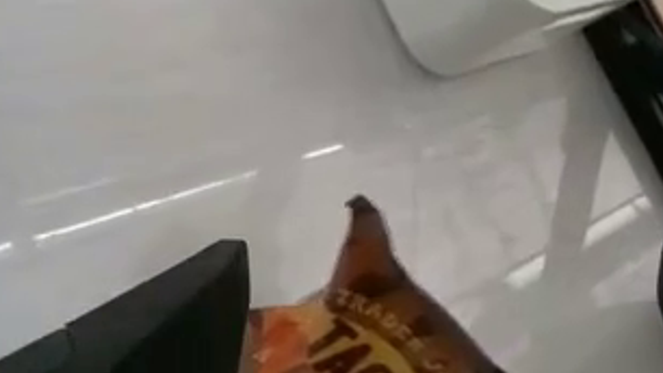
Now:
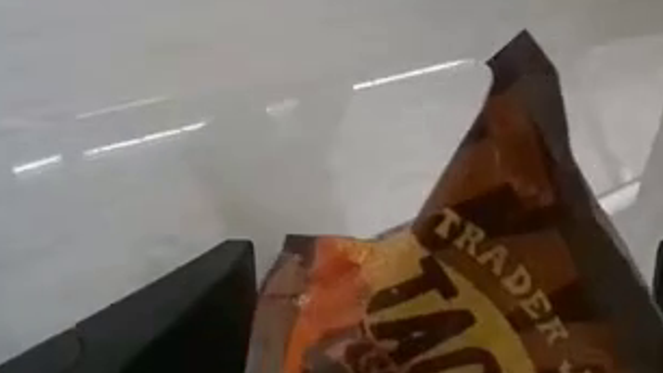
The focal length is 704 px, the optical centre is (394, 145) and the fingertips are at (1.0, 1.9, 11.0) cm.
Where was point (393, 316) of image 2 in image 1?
[323, 356]
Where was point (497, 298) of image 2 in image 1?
[380, 332]
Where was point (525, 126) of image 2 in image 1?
[374, 237]
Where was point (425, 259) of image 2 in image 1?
[335, 319]
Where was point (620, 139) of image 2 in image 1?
[513, 223]
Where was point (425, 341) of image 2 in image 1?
[345, 367]
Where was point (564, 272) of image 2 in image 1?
[414, 310]
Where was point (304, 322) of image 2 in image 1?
[266, 370]
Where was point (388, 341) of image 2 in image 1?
[324, 372]
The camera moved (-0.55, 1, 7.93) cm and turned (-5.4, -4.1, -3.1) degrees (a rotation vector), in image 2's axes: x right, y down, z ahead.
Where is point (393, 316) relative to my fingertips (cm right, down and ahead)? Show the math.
Match in image 1: (323, 356)
Lens distortion: small
With the camera's turn undone = (323, 356) rotated by (5.4, 4.1, 3.1) degrees = (365, 282)
Shift in y = 282 - 316 = -34 px
Pixels from centre = 282 - 145 = 137 px
Depth = (focal length * move down - pixels from centre * move ahead) / shift = (704 * 1 - 137 * 7.93) / (-34) = (704 - 1086.41) / (-34) = -382.41 / (-34) = 11.2 cm
Right of the camera = (x - centre x) * depth / focal length = (393 - 394) * 11.2 / 704 = 0.0 cm
Down from the camera = (y - centre y) * depth / focal length = (316 - 145) * 11.2 / 704 = 2.7 cm
From the fingertips = (right, down, depth) - fingertips = (0.0, 2.7, 11.2) - (1.0, 1.9, 11.0) = (-1.0, 0.8, 0.2) cm
Between the fingers? yes
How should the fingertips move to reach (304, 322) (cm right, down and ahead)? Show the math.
Match in image 1: (266, 370)
Lens distortion: small
With the camera's turn undone = (266, 370) rotated by (5.4, 4.1, 3.1) degrees = (310, 291)
Shift in y = 291 - 322 = -31 px
Pixels from centre = 291 - 145 = 146 px
Depth = (focal length * move down - pixels from centre * move ahead) / shift = (704 * 1 - 146 * 7.93) / (-31) = (704 - 1157.78) / (-31) = -453.78 / (-31) = 14.6 cm
Right of the camera = (x - centre x) * depth / focal length = (304 - 394) * 14.6 / 704 = -1.9 cm
Down from the camera = (y - centre y) * depth / focal length = (322 - 145) * 14.6 / 704 = 3.7 cm
From the fingertips = (right, down, depth) - fingertips = (-1.9, 3.7, 14.6) - (1.0, 1.9, 11.0) = (-2.9, 1.8, 3.6) cm
Between the fingers? no
